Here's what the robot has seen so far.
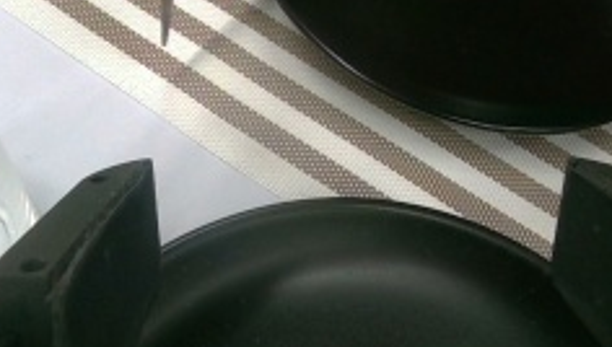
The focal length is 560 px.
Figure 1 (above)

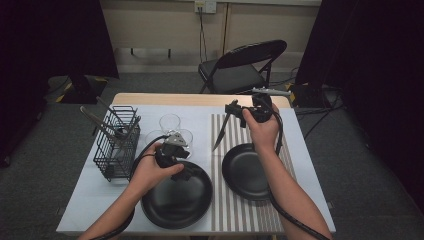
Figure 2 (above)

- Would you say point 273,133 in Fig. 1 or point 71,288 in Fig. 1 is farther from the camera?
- Point 273,133 in Fig. 1.
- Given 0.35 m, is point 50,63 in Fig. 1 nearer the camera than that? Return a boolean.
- True
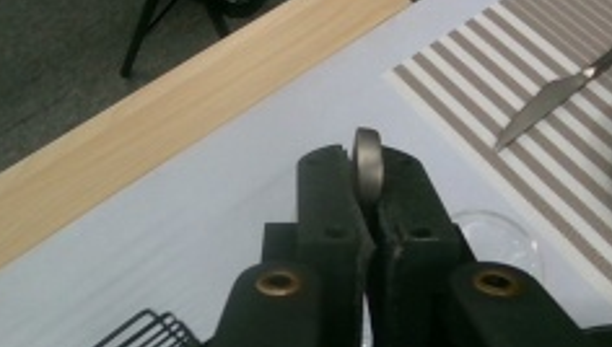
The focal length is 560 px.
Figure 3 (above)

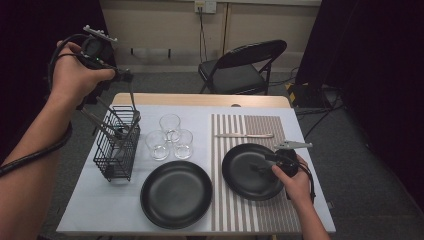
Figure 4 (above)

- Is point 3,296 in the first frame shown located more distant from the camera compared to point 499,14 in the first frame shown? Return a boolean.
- False
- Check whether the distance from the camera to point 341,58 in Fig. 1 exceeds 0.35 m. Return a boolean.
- False
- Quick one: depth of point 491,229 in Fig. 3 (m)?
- Approximately 0.401 m.
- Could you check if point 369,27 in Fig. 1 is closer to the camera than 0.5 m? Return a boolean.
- True
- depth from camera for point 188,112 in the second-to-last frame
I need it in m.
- Approximately 0.521 m.
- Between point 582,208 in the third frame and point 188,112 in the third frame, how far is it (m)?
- Approximately 0.347 m.
